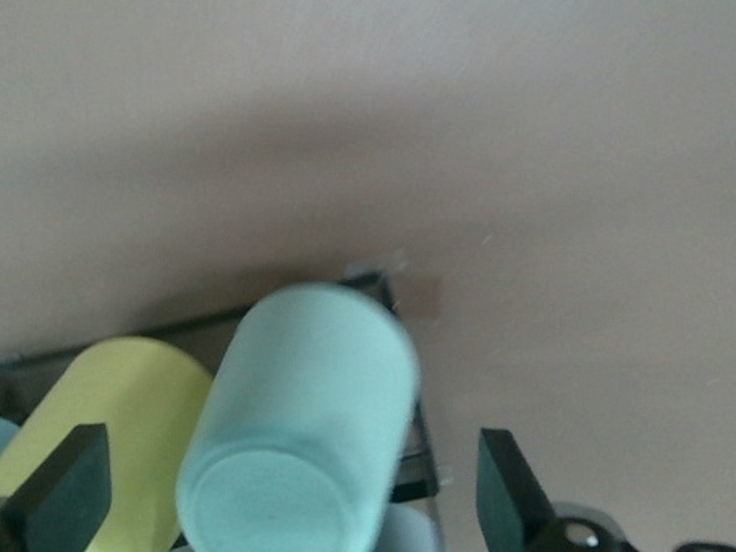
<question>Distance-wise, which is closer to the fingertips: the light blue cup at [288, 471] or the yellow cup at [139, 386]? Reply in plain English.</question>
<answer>Between the yellow cup at [139, 386] and the light blue cup at [288, 471], the end-of-arm tool is nearest to the light blue cup.</answer>
